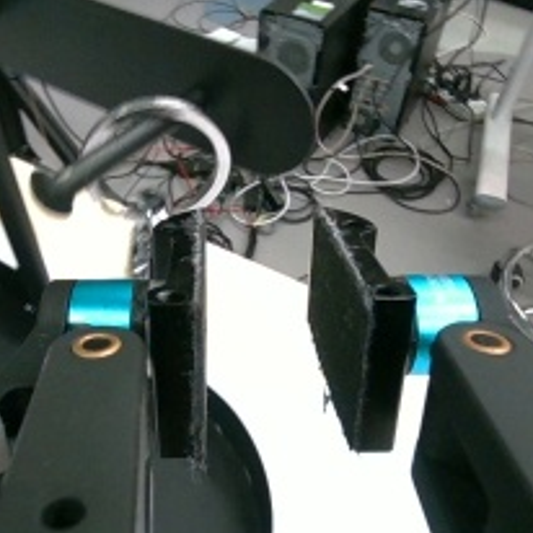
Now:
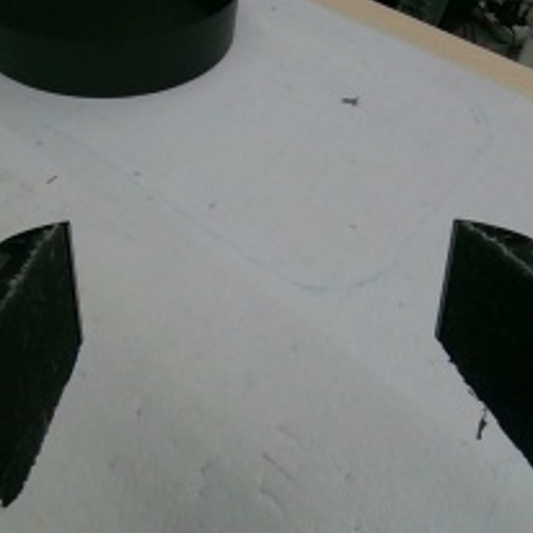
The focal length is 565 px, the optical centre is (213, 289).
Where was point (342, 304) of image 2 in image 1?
out of view
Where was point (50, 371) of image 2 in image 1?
on the gripper
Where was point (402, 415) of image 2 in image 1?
out of view
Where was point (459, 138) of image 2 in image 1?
out of view
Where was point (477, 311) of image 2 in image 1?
on the gripper
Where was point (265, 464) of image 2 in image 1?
out of view
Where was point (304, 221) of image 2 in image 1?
out of view
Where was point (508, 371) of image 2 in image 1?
on the gripper
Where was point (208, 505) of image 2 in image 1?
out of view
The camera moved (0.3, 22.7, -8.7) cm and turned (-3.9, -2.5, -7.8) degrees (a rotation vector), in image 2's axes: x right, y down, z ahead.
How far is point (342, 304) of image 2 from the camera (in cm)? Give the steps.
Same point in image 1: out of view, so can't triangulate
Depth ≈ 21.5 cm
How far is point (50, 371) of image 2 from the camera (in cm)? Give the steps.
Same point in image 1: it moves with the camera, so can't triangulate
Depth ≈ 9.5 cm
